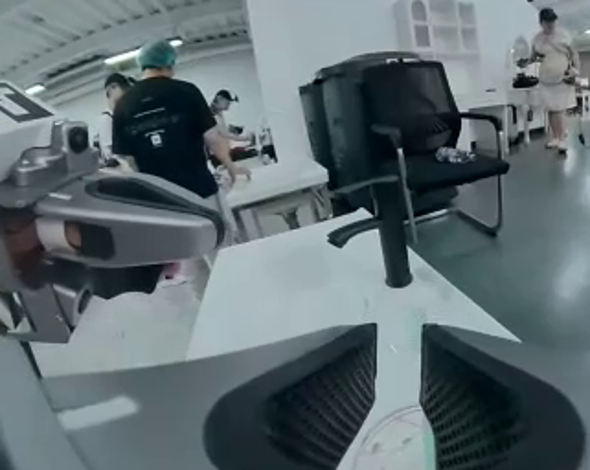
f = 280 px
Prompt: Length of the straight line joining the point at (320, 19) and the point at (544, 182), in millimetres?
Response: I'd say 2357 millimetres.

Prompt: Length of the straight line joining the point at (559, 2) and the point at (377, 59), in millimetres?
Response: I'd say 4994 millimetres.

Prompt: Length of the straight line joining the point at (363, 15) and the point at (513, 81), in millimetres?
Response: I'd say 2124 millimetres.

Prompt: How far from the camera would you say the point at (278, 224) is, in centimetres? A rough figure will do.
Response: Roughly 237 centimetres from the viewpoint.

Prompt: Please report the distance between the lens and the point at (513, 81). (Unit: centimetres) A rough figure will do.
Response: Roughly 238 centimetres.

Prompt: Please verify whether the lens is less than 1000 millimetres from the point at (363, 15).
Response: Nope

